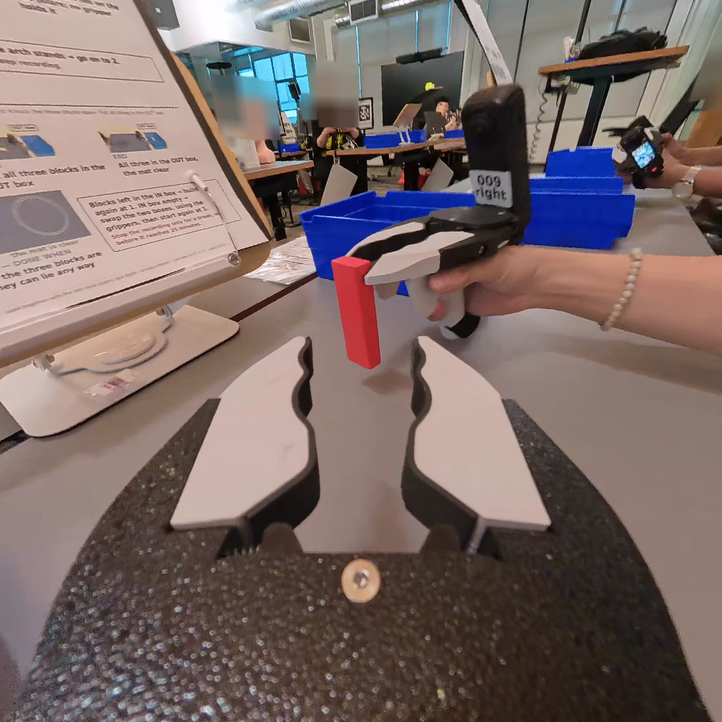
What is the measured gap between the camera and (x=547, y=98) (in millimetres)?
2283

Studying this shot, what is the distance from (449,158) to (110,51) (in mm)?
4537

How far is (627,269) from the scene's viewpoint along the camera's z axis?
0.842ft

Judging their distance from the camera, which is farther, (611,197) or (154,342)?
(611,197)

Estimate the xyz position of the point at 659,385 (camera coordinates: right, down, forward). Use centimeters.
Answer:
(26.3, 2.2, 27.5)

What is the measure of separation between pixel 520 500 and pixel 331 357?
0.293m

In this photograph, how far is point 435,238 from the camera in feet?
0.802

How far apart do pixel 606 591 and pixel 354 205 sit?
0.635m

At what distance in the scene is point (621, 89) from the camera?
4936 millimetres

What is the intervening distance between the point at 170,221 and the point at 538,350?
38.6cm

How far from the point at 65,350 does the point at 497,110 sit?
512 mm

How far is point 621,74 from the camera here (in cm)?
211.7

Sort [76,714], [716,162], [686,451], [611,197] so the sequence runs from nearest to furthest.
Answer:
[76,714], [686,451], [611,197], [716,162]

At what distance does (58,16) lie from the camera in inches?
10.27

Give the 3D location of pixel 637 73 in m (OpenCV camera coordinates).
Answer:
(1.925, -2.000, 2.206)

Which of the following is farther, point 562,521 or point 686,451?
point 686,451

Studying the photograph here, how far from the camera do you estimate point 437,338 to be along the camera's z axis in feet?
1.198

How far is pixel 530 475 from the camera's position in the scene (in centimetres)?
6.9

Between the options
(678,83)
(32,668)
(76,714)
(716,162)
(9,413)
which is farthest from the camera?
(678,83)

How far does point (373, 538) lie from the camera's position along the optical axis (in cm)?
18.9

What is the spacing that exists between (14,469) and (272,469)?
32.3 cm

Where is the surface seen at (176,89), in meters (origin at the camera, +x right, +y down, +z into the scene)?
(-0.184, -0.269, 0.318)

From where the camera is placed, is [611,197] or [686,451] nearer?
[686,451]
